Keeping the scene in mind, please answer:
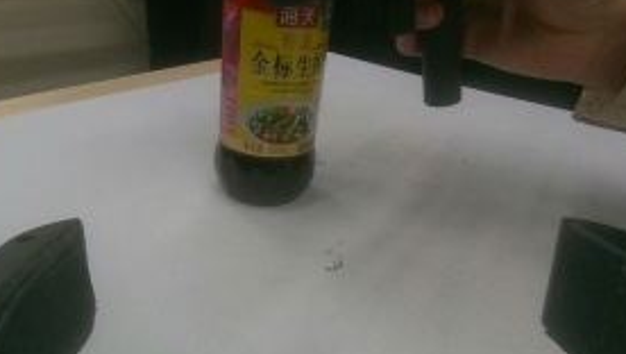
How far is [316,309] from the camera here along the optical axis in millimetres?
229

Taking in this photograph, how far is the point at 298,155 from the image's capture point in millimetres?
296

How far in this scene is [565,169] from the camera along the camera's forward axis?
1.430ft

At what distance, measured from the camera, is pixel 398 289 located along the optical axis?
0.252 m

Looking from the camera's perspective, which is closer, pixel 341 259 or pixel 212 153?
pixel 341 259

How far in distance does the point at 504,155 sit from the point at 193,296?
0.322 metres

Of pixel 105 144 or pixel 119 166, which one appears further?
pixel 105 144

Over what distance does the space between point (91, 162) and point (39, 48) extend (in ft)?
4.715

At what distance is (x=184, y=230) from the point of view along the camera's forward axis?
0.892ft

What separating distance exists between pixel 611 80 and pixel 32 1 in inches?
63.20

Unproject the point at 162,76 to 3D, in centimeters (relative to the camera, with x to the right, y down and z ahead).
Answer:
(-18.8, -12.5, 60.3)

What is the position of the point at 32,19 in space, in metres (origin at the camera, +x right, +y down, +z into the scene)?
(-0.864, -0.488, 1.459)

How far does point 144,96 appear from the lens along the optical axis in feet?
1.521

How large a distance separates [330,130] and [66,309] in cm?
37.8

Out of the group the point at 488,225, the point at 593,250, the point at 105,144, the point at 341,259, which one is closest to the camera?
the point at 593,250

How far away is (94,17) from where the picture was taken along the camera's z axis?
5.397 ft

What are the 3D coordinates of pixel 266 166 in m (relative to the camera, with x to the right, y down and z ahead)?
(-0.028, -0.006, 0.290)

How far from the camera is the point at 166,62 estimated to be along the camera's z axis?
64.88 inches

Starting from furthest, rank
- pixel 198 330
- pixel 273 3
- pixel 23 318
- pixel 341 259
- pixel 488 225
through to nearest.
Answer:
1. pixel 488 225
2. pixel 341 259
3. pixel 273 3
4. pixel 198 330
5. pixel 23 318

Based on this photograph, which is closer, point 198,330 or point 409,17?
point 198,330

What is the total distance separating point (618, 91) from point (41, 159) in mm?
361

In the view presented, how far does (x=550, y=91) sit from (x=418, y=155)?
335 mm

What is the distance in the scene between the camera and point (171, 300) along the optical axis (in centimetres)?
22.0
